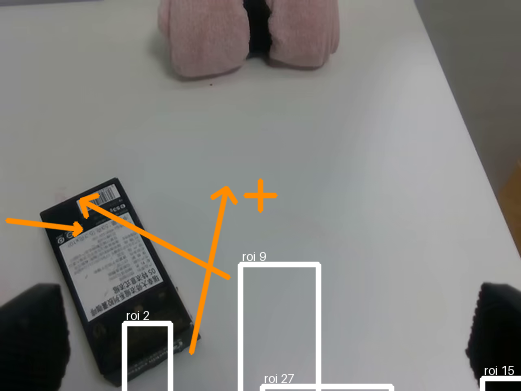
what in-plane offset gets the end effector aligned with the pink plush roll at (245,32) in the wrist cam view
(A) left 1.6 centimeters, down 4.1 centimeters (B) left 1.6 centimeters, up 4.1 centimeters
B
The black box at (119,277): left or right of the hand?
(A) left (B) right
A
